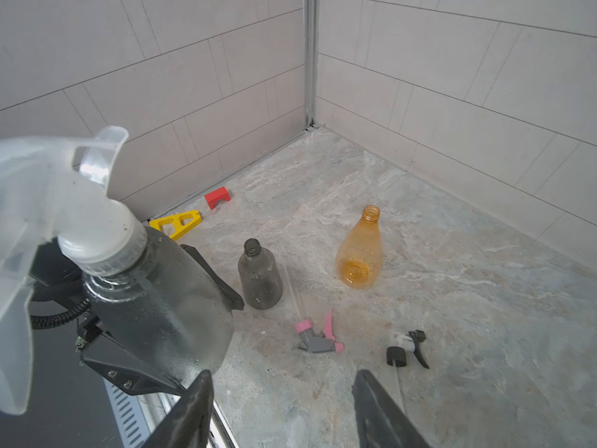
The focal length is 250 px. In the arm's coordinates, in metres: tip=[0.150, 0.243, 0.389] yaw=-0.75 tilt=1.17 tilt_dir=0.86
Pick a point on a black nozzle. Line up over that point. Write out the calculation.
Black nozzle: at (406, 347)
Going straight down, the gripper lands at: (305, 447)
Gap right in the image ≈ 0.186 m
Gap up in the image ≈ 0.129 m
Image right, in the arm's axes = (cos(yaw), sin(yaw)) = (cos(-0.75), sin(-0.75)) = (0.732, -0.682)
Image up, in the arm's axes = (-sin(yaw), cos(yaw)) = (0.682, 0.732)
Move = gap right · image right + gap up · image up = 0.186 · (0.732, -0.682) + 0.129 · (0.682, 0.732) = (0.224, -0.032) m
Target = tip + move = (0.150, 0.243) + (0.224, -0.032) = (0.374, 0.211) m
Length of the move = √(0.224² + (-0.032)²) = 0.226 m
Lined up already (within 0.02 m)? 0.226 ≥ 0.02, so no
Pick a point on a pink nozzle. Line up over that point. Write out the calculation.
Pink nozzle: at (317, 339)
Going straight down, the gripper lands at: (305, 447)
Gap right in the image ≈ 0.031 m
Gap up in the image ≈ 0.145 m
Image right, in the arm's axes = (cos(yaw), sin(yaw)) = (cos(-0.75), sin(-0.75)) = (0.732, -0.682)
Image up, in the arm's axes = (-sin(yaw), cos(yaw)) = (0.682, 0.732)
Move = gap right · image right + gap up · image up = 0.031 · (0.732, -0.682) + 0.145 · (0.682, 0.732) = (0.122, 0.085) m
Target = tip + move = (0.150, 0.243) + (0.122, 0.085) = (0.272, 0.328) m
Length of the move = √(0.122² + 0.085²) = 0.149 m
Lined up already (within 0.02 m)? 0.149 ≥ 0.02, so no
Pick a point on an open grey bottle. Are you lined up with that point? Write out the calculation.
Open grey bottle: at (259, 275)
Going straight down, the gripper lands at: (305, 447)
Gap right in the image ≈ -0.067 m
Gap up in the image ≈ 0.217 m
Image right, in the arm's axes = (cos(yaw), sin(yaw)) = (cos(-0.75), sin(-0.75)) = (0.732, -0.682)
Image up, in the arm's axes = (-sin(yaw), cos(yaw)) = (0.682, 0.732)
Move = gap right · image right + gap up · image up = -0.067 · (0.732, -0.682) + 0.217 · (0.682, 0.732) = (0.099, 0.205) m
Target = tip + move = (0.150, 0.243) + (0.099, 0.205) = (0.249, 0.448) m
Length of the move = √(0.099² + 0.205²) = 0.228 m
Lined up (within 0.02 m)? 0.228 ≥ 0.02, so no
